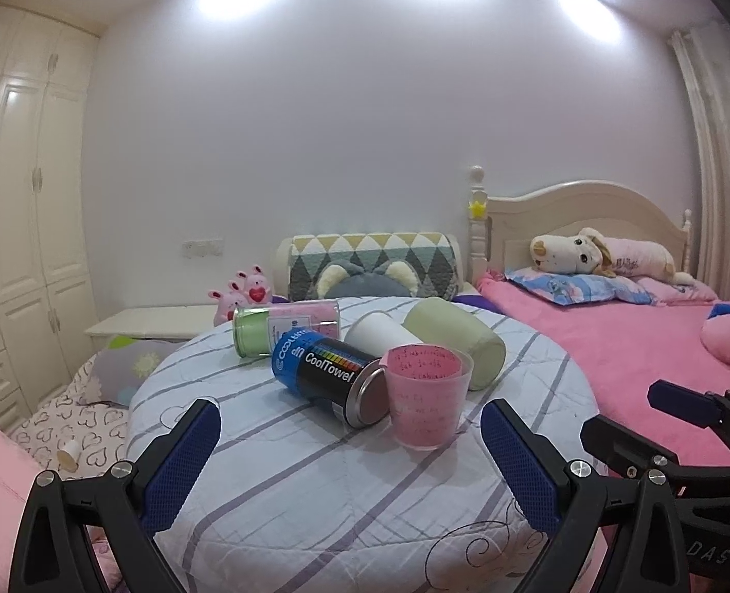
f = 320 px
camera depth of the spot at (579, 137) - 47 inches
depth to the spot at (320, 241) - 50 inches
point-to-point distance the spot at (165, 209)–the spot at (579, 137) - 84 inches
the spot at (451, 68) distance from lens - 45 inches
